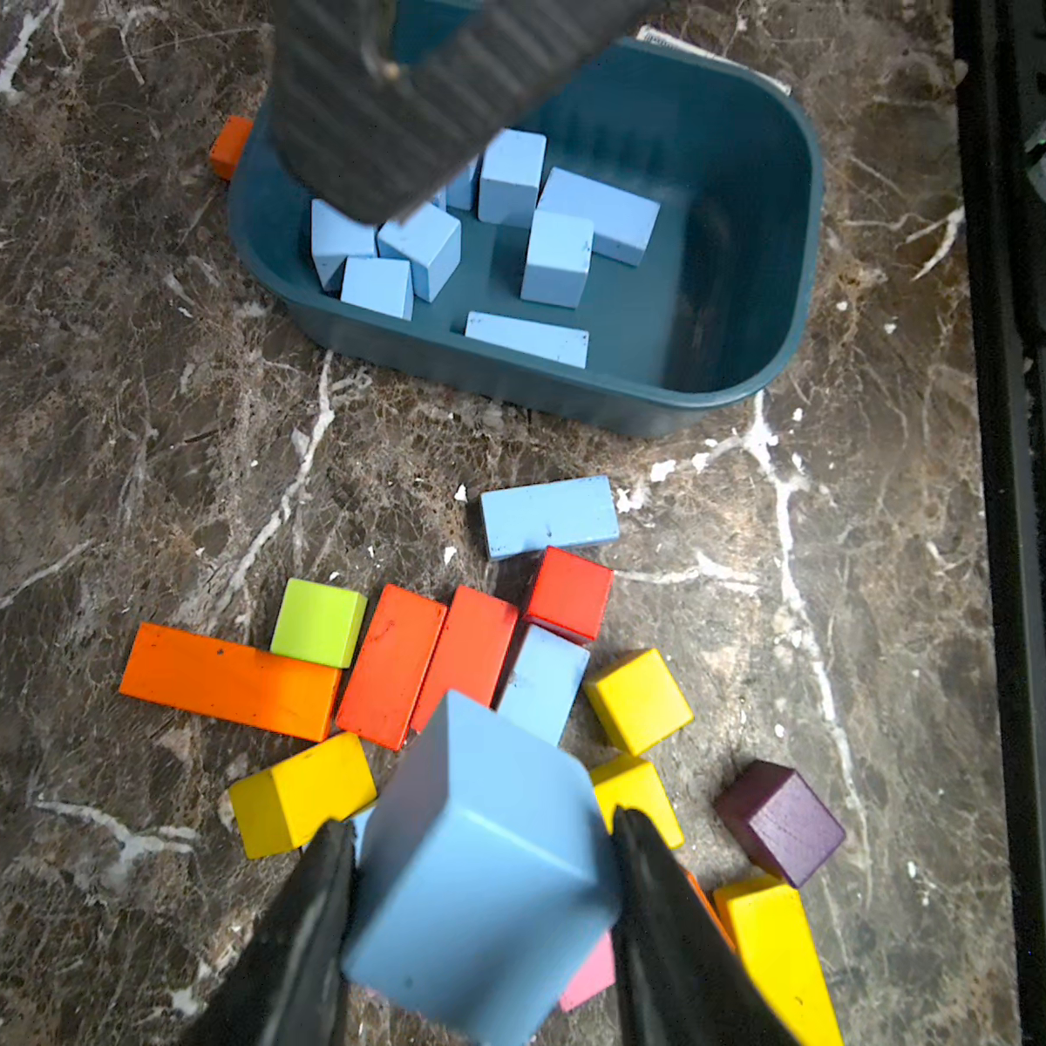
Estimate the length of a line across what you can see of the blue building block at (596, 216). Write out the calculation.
Physical size: about 5.9 cm
Edges: (541, 197), (650, 236)
Size in pixels = sqrt((650 - 541)^2 + (236 - 197)^2) = 116 px
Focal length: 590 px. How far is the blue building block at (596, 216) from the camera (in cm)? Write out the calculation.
Depth = focal length * physical size / size in pixels = 590 * 5.9 / 116 = 30.0 cm
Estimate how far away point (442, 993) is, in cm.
8.2
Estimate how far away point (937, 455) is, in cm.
29.3
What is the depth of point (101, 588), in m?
0.269
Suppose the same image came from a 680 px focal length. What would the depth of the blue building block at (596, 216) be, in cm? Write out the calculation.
Depth = focal length * physical size / size in pixels = 680 * 5.9 / 116 = 34.6 cm
